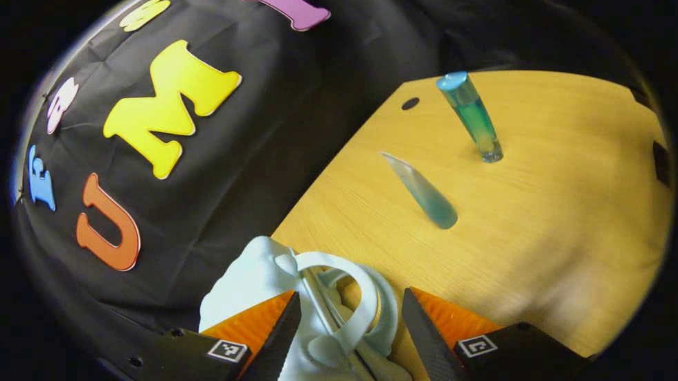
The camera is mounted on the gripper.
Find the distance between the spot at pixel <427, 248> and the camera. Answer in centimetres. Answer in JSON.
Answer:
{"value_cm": 25.7}
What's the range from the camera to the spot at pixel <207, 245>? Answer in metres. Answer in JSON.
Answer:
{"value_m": 0.537}
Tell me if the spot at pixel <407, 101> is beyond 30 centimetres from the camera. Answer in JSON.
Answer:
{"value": true}
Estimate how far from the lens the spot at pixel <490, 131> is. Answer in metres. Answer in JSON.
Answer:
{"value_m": 0.212}
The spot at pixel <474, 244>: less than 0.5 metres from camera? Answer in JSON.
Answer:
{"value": true}
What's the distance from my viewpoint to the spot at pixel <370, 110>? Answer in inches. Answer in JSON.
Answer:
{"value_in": 24.6}
